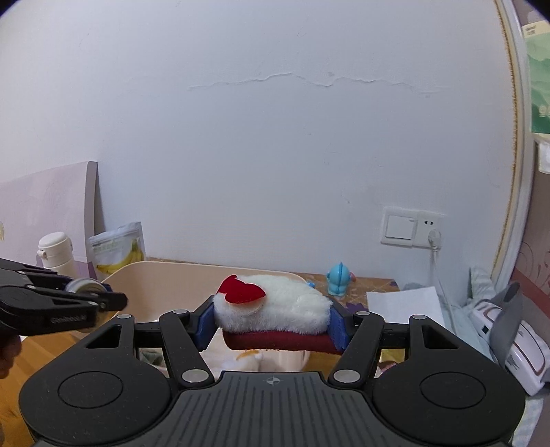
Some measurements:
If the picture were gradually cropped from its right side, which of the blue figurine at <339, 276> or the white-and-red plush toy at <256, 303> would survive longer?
the white-and-red plush toy
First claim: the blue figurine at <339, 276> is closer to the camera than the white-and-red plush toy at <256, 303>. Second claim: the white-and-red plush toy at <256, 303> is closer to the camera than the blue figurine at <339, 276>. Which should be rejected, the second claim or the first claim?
the first claim
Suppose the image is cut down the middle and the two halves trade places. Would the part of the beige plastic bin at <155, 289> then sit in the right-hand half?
yes
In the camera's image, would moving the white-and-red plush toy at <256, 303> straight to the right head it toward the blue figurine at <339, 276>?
yes
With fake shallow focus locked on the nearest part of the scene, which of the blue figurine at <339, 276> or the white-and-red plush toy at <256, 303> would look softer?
the blue figurine
